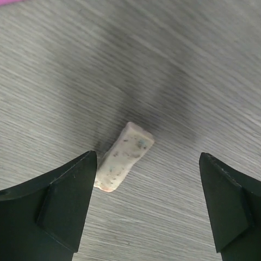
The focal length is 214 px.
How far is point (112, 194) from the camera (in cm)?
17.7
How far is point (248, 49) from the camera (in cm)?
13.7
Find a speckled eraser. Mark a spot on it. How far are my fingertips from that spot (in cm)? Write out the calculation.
Where the fingertips would meet: at (146, 156), depth: about 14.9 cm
Speckled eraser: at (124, 156), depth: about 14.9 cm
Ahead = object depth - fingertip depth = 14.9 - 14.9 = 0.0 cm
Right of the fingertips: about -1.6 cm
Down from the fingertips: about 0.1 cm
Total distance = sqrt(ahead^2 + right^2 + down^2) = sqrt(0.0^2 + (-1.6)^2 + 0.1^2) = 1.6 cm
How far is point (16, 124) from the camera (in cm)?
13.7
